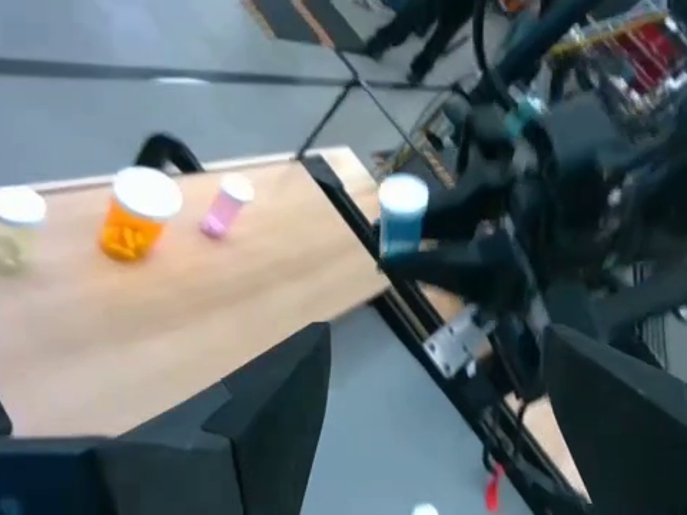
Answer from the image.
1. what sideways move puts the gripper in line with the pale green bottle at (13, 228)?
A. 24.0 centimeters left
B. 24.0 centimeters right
A
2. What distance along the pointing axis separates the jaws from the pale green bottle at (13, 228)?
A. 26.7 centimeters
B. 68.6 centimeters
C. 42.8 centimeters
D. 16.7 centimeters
D
